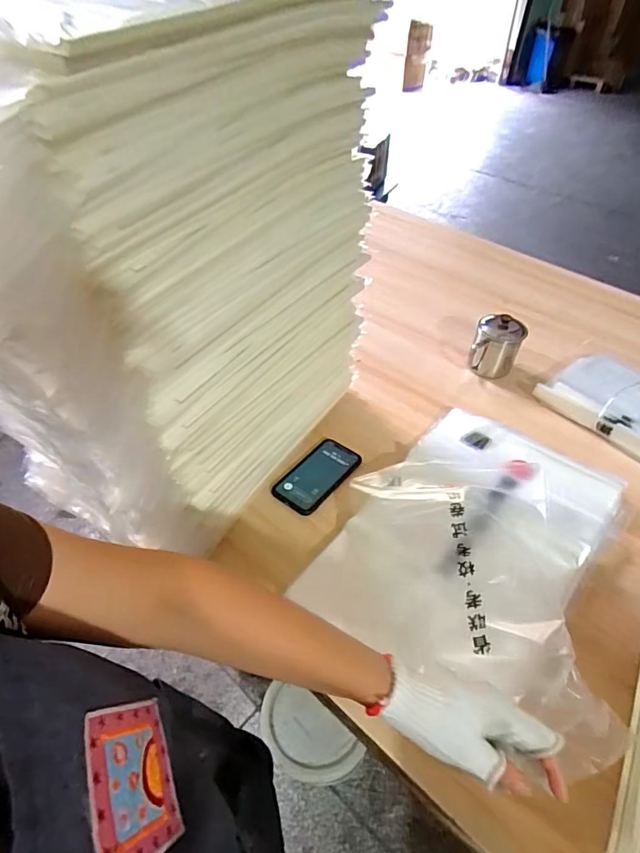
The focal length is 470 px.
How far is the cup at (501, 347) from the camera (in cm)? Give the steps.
Edges: (509, 314), (479, 377)
Real span ≈ 13.5 cm
Span in pixels = √((509 - 479)² + (377 - 314)²) = 70 px
Depth = focal length · real span / span in pixels = 470 · 13.5 / 70 = 90.6 cm
